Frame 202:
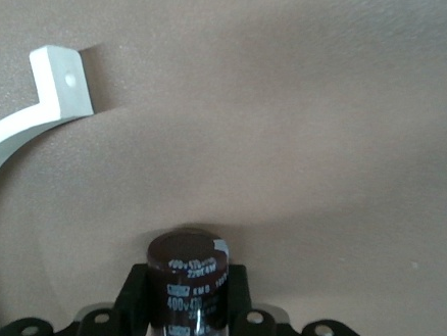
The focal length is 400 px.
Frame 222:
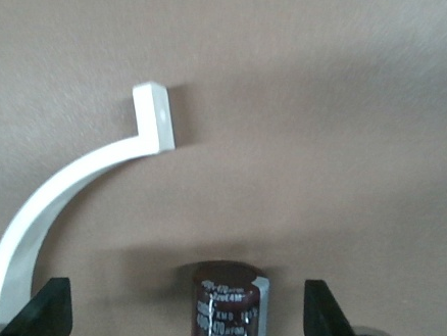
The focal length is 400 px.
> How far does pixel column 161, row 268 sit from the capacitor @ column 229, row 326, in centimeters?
~4.3 centimetres.
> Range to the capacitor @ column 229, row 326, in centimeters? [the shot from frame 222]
~14.6 centimetres.
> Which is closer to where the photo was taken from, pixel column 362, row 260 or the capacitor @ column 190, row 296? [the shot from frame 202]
The capacitor @ column 190, row 296.
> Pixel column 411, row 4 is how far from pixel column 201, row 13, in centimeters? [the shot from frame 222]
~8.1 centimetres.
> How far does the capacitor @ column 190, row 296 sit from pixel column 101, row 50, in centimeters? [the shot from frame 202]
~9.6 centimetres.
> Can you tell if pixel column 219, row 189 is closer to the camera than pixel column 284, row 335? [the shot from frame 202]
Nope.
